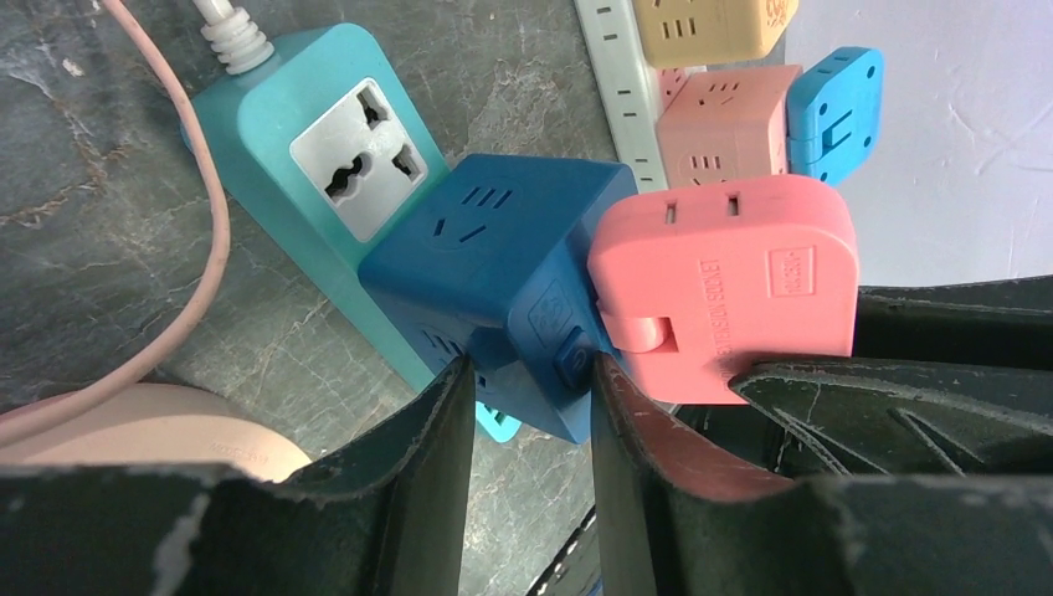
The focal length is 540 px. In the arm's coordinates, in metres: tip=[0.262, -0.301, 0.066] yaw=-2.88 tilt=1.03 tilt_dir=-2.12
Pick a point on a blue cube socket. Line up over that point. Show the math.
Blue cube socket: pixel (477, 282)
Where the gripper would land: (410, 331)
Gap right in the picture ≈ -0.020 m (measured in the arm's xy plane; from this camera angle, the point appears right of the landing spot)
Gap up in the picture ≈ 0.028 m
Picture right, in the arm's axes = (cos(yaw), sin(yaw)) = (cos(-2.88), sin(-2.88)) = (-0.966, -0.259)
Picture up, in the arm's axes = (-sin(yaw), cos(yaw)) = (0.259, -0.966)
Move = gap right × picture right + gap up × picture up = -0.020 × (-0.966, -0.259) + 0.028 × (0.259, -0.966) = (0.027, -0.022) m
Target = tip + move = (0.262, -0.301) + (0.027, -0.022) = (0.289, -0.323) m
Distance to move = √(0.027² + (-0.022)²) = 0.035 m
Lined up already (within 0.02 m)? 0.035 ≥ 0.02, so no
